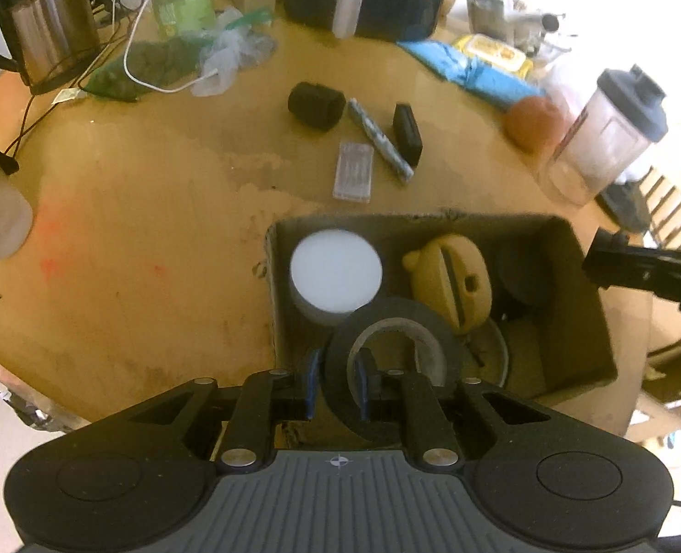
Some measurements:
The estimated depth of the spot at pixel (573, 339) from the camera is 22.0 cm.
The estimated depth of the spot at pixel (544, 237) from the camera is 24.7 cm.
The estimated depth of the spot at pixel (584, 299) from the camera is 21.2 cm.
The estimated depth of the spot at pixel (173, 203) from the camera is 27.3 cm.
